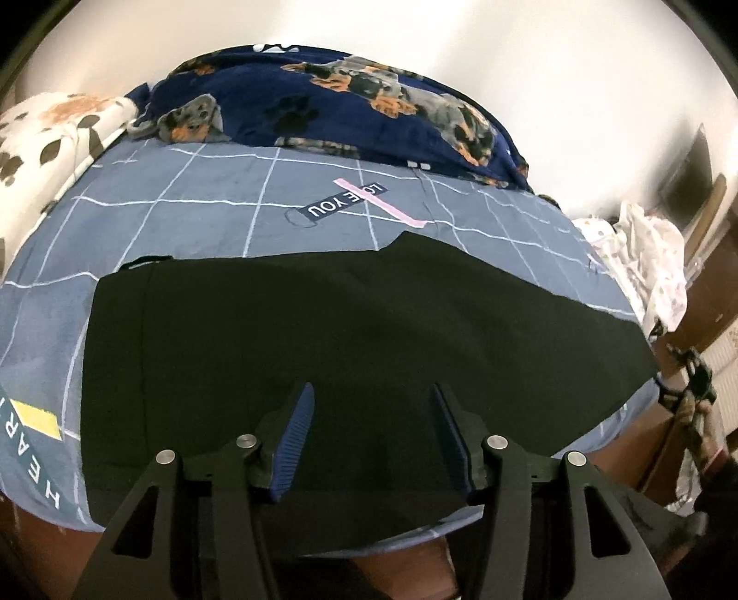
Question: What distance is pixel x=398, y=454 from the camera at? [cm] Number only.
Answer: 15.1

Question: Need to know how much deeper pixel x=465, y=298 is than pixel x=520, y=487. [cm] Number only.
Answer: 19.4

Question: What's the camera depth reading for pixel x=291, y=505? [cm] Number only.
Answer: 11.8

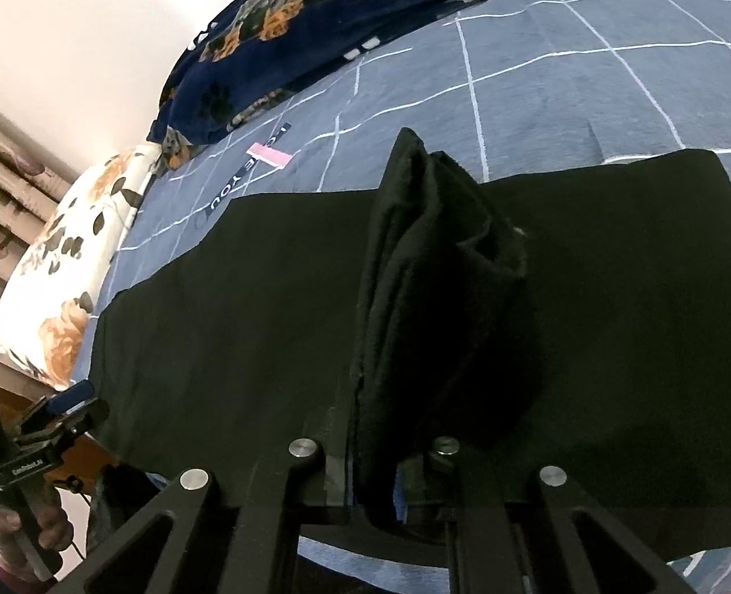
Question: What distance is pixel x=416, y=293 from the camera at? [cm] Number only.
Answer: 7.6

Question: Need to know how much deeper pixel x=428, y=103 is than pixel x=334, y=485. [cm] Number only.
Answer: 16.5

Question: What's the camera depth reading for pixel x=177, y=396? [cm] Number only.
Answer: 22.2

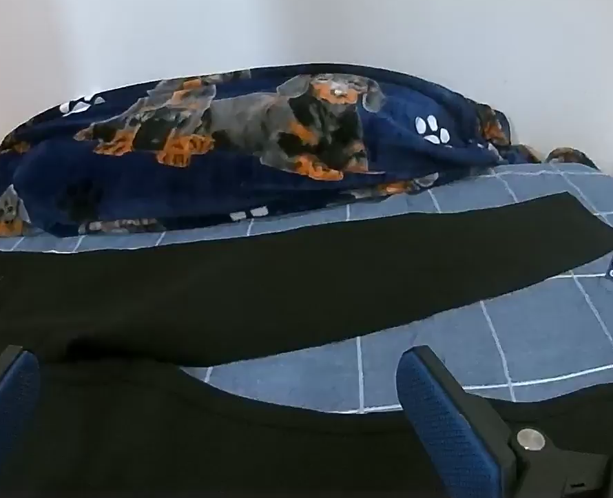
Question: What distance is pixel x=102, y=233 from the camera at? [cm] Number only.
Answer: 53.1

Question: Need to know how much deeper pixel x=409, y=226 is than pixel x=539, y=402. [cm] Number only.
Answer: 21.5

Question: What's the camera depth reading for pixel x=27, y=164? [cm] Number only.
Answer: 54.0

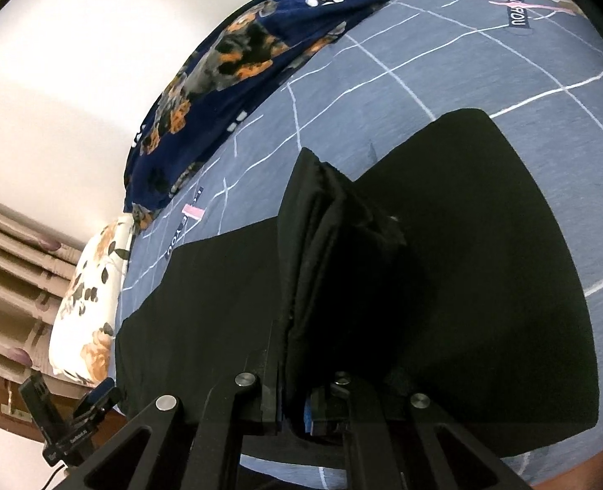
Question: What distance is pixel x=199, y=196 from the camera at? [cm] Number only.
Answer: 39.1

Question: Need to know how much deeper pixel x=461, y=319 is than pixel x=196, y=424. [cm] Number only.
Answer: 3.3

Question: What's the camera depth reading for pixel x=80, y=172? [cm] Number only.
Answer: 59.8

